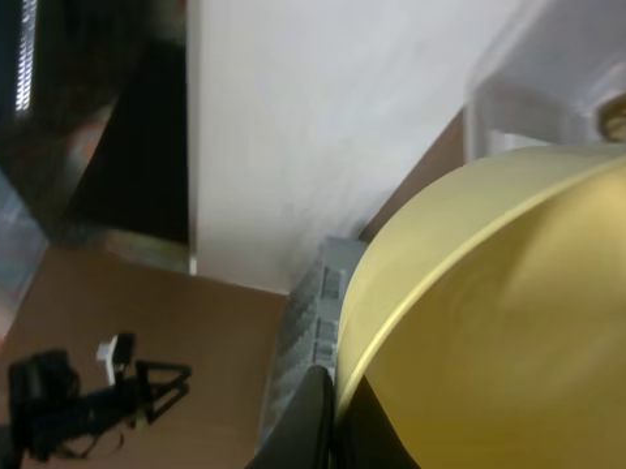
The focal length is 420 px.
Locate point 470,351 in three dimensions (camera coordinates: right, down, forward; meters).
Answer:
(0.054, 0.040, 0.143)

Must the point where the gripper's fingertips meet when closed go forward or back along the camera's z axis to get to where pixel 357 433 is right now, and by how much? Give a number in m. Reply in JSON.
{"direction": "back", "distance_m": 0.031}

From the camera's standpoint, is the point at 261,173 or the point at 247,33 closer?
the point at 247,33

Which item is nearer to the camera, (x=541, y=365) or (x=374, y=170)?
(x=541, y=365)

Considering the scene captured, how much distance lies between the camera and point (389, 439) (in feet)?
0.202

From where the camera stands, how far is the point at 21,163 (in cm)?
112.3

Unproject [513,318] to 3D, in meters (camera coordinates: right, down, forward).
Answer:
(0.069, 0.029, 0.142)

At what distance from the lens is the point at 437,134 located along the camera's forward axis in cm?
63.8

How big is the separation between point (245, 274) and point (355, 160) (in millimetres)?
628

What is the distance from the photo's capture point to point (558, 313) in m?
0.139

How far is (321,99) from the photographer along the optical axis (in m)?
0.612

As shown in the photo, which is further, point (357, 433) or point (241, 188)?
point (241, 188)

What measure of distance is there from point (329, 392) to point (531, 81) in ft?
1.094

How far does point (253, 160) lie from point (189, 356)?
67.3cm

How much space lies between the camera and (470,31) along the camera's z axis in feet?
1.580

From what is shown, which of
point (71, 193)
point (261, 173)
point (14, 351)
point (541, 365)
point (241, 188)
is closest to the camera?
point (541, 365)

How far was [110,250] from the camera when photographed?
1.273m

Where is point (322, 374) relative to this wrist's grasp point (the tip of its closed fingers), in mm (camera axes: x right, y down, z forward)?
(-3, -6, -8)

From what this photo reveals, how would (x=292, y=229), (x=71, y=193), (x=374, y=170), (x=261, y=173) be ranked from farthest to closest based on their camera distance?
(x=71, y=193) > (x=292, y=229) > (x=261, y=173) > (x=374, y=170)

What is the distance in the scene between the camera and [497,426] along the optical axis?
0.142 meters

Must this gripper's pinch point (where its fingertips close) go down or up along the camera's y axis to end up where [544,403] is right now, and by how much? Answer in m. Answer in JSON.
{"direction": "down", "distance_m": 0.024}

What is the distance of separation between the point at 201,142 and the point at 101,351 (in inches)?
14.60

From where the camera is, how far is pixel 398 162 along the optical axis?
0.709 metres

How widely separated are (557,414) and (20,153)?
127.3cm

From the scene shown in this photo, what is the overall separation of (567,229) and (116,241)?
1.335 m

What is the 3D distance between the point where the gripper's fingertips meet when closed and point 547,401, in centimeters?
9.3

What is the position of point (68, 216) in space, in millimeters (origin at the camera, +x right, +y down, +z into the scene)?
(-749, -54, 1330)
